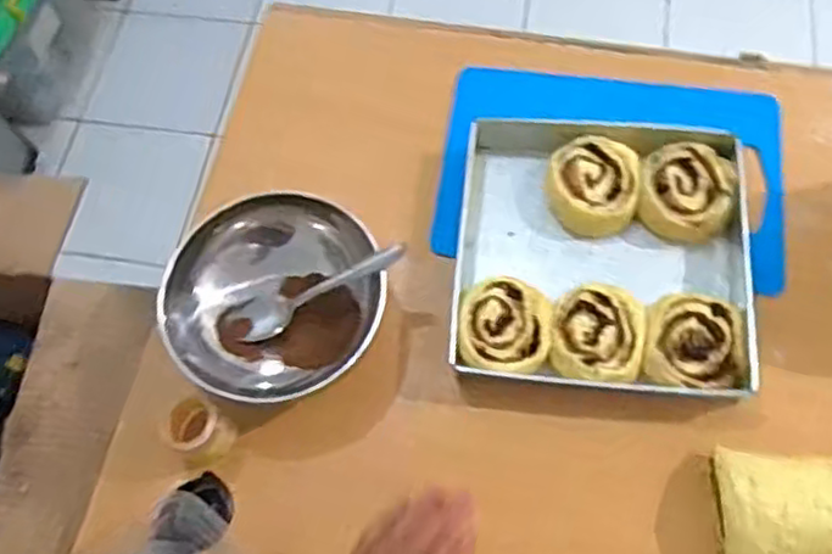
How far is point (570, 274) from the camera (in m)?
0.643
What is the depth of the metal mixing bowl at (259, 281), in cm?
63.1
